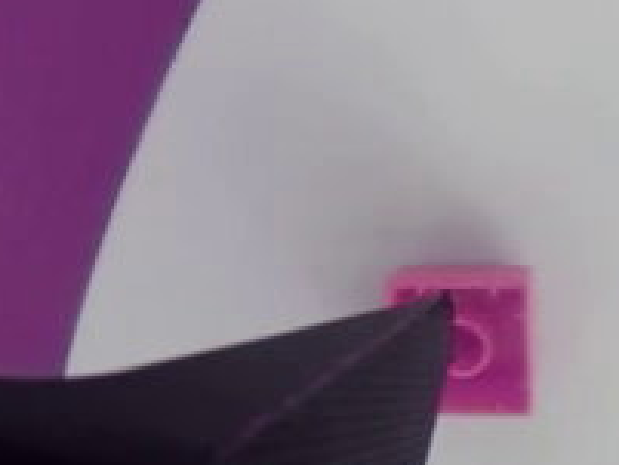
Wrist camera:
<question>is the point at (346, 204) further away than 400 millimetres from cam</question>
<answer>no</answer>
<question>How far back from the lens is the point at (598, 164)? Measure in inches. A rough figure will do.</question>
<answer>6 inches</answer>
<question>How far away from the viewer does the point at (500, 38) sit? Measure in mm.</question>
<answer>161 millimetres</answer>
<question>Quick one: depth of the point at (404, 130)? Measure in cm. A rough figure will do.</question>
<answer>17 centimetres</answer>
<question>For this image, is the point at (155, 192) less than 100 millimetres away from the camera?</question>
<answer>no</answer>
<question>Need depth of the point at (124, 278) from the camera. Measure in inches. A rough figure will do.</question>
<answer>8 inches</answer>
